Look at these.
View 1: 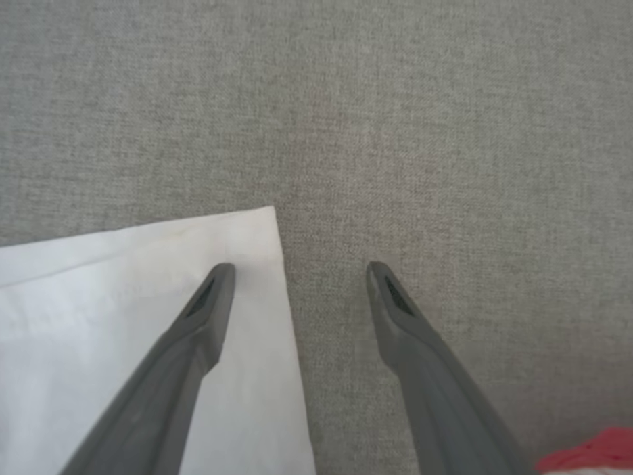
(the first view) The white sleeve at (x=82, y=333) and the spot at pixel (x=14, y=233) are 4.1 centimeters apart.
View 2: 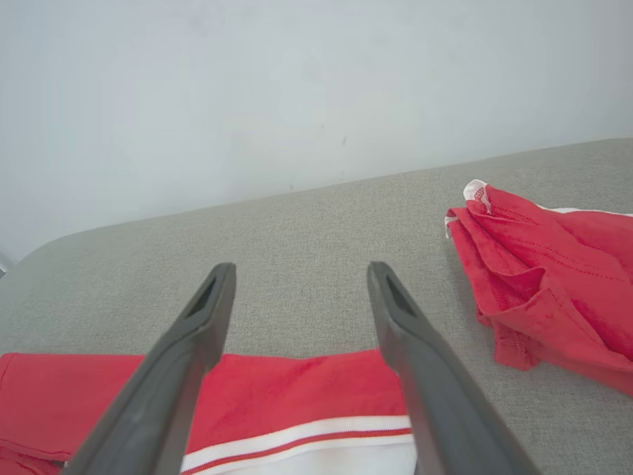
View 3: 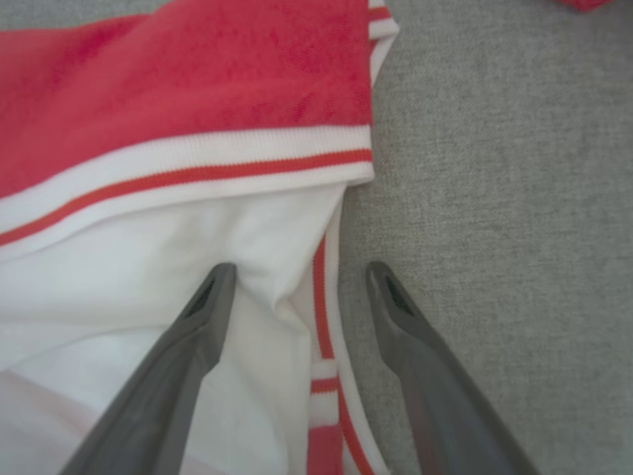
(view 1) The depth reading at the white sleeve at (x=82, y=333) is 10.5 centimeters.
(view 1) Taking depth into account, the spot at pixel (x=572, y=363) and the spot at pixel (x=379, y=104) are 11.4 centimeters apart.
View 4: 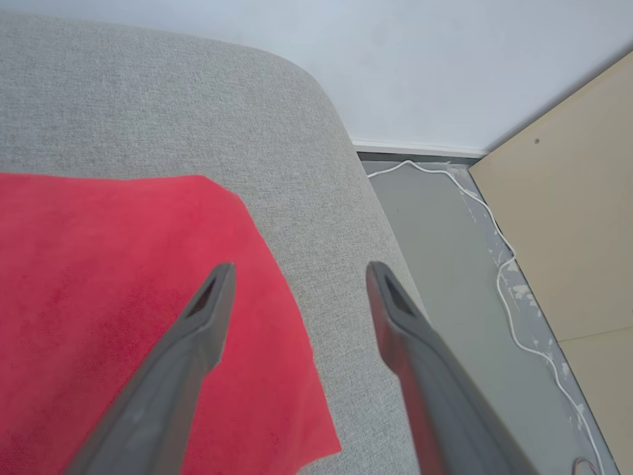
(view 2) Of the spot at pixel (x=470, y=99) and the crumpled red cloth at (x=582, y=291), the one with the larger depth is the spot at pixel (x=470, y=99).
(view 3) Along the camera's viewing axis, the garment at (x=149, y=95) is 8.6 centimeters out.
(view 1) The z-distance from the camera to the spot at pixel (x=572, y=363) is 11.6 centimeters.
